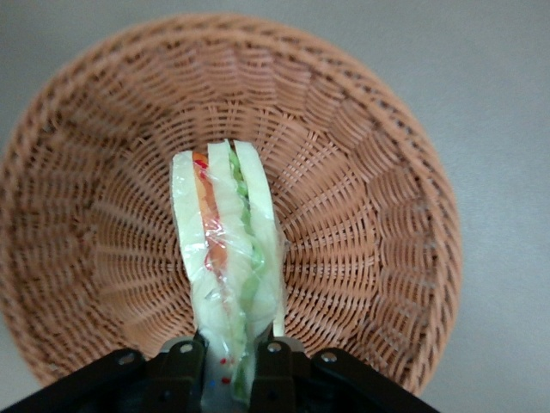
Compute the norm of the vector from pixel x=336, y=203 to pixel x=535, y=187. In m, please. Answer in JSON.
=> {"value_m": 0.135}
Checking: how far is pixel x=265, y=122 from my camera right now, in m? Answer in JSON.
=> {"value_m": 0.224}
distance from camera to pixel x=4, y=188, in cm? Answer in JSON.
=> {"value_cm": 20.7}
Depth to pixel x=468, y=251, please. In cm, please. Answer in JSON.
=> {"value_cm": 23.6}
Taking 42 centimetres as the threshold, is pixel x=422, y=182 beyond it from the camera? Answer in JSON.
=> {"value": false}
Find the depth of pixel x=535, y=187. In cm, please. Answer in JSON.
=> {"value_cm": 22.4}
